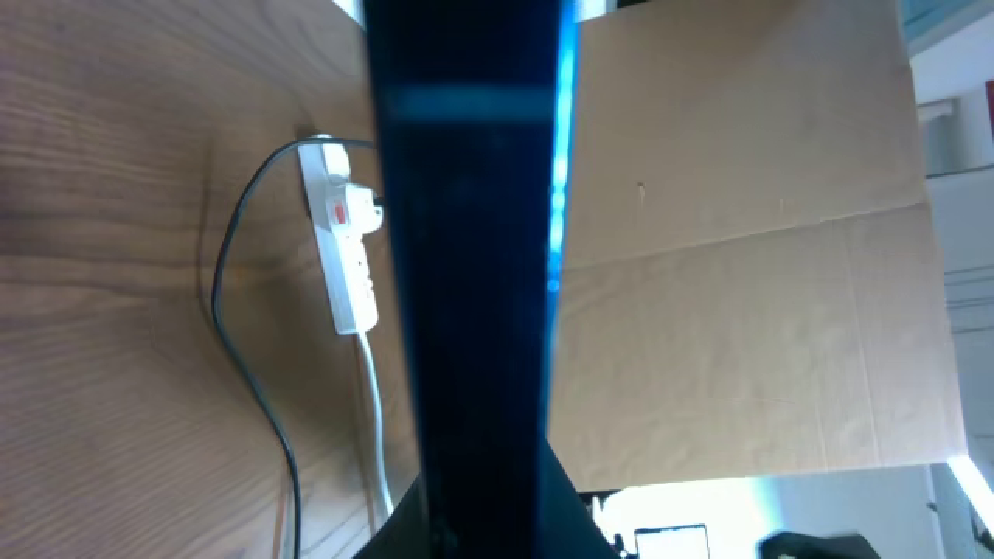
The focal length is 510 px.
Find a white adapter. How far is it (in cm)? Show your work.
Location: (347, 215)
Edge pixels: (331, 144), (370, 326)
Size in pixels = √((370 - 331)² + (326 - 144)²) = 186 px
True size ≈ 19.4 cm
Distance from the camera = focal length × true size / size in pixels = 510 × 19.4 / 186 = 53.2 cm
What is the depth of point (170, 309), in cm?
32.9
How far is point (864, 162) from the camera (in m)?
0.769
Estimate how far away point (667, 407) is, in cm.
88.9
